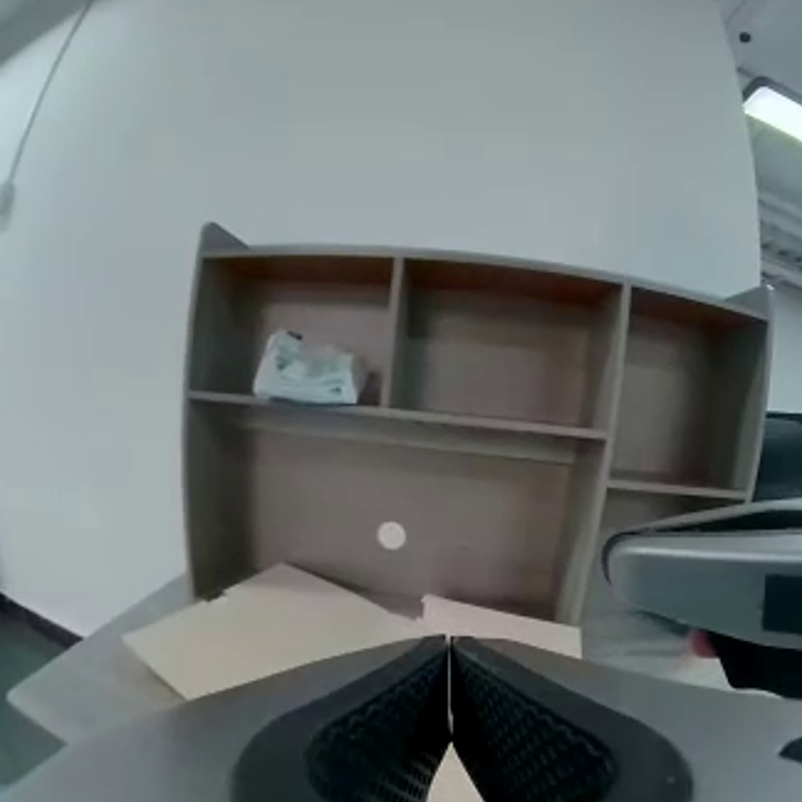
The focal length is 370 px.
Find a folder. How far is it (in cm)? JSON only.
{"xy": [266, 627], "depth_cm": 47.7}
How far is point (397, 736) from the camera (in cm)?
7.3
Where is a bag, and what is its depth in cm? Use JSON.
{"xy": [308, 367], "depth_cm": 48.6}
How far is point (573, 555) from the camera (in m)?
0.561
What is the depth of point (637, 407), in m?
0.600
